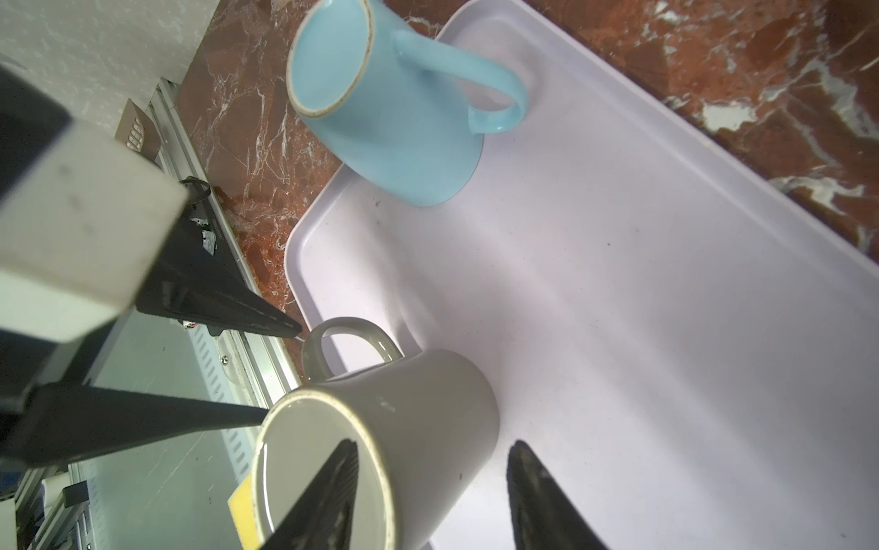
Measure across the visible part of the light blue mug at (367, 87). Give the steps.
Real size ≈ 12.1 cm
Opposite edges: (291, 46), (482, 149)
Size in the image = sqrt((482 - 291)^2 + (149 - 46)^2) = 217 px
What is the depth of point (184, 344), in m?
0.388
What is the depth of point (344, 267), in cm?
26.9
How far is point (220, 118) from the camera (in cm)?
39.5
